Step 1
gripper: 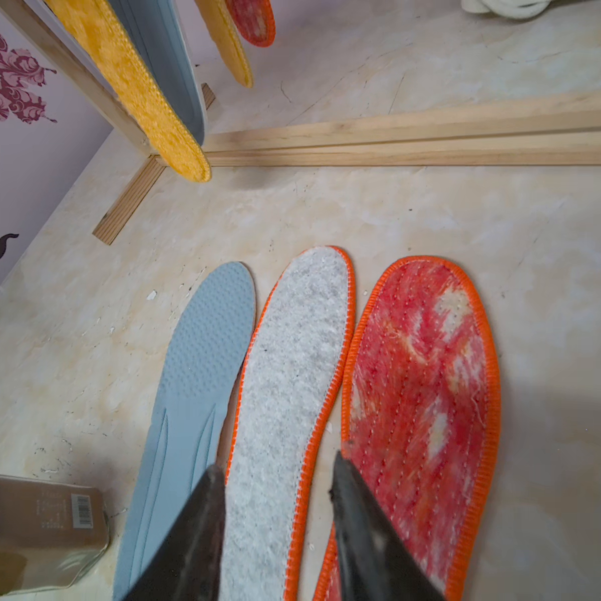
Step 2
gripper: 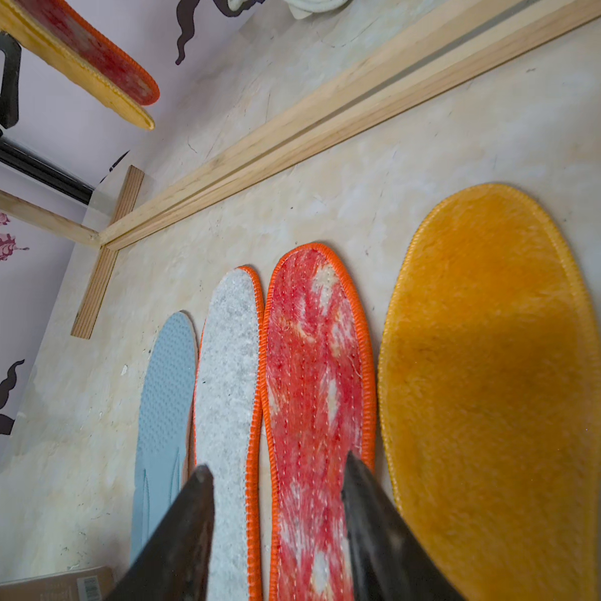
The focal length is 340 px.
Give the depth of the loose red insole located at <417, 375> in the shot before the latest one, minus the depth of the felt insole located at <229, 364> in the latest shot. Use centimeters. -6.0 centimeters
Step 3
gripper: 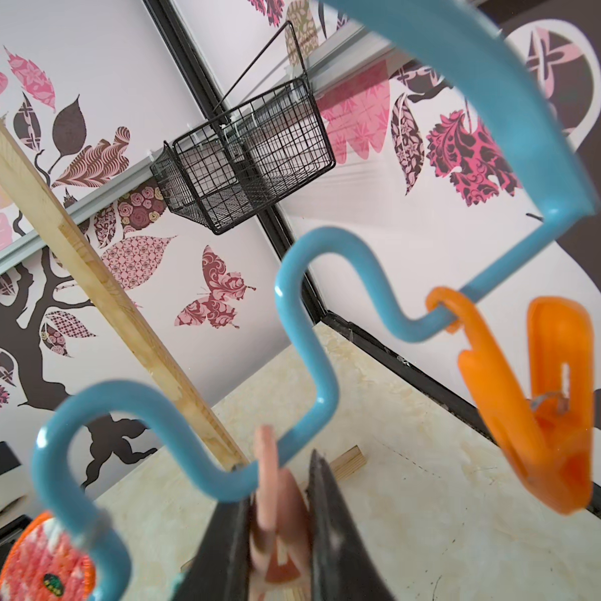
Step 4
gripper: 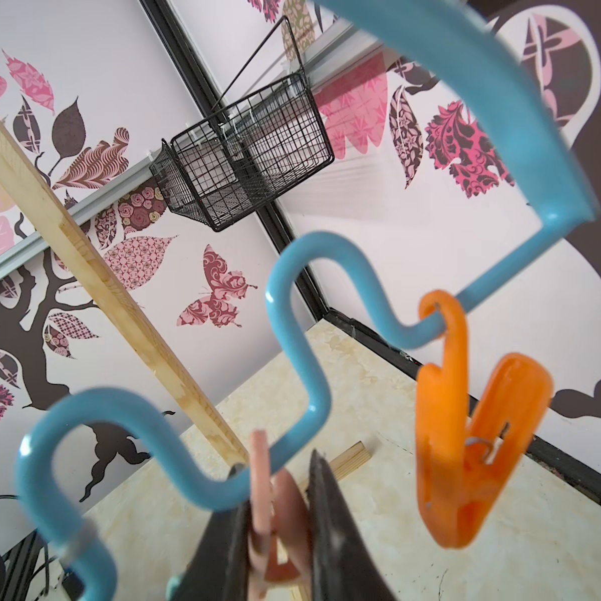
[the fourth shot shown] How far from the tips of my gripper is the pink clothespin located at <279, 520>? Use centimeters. about 1.4 centimeters
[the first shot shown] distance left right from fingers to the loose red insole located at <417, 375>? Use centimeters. right 7.3 centimeters
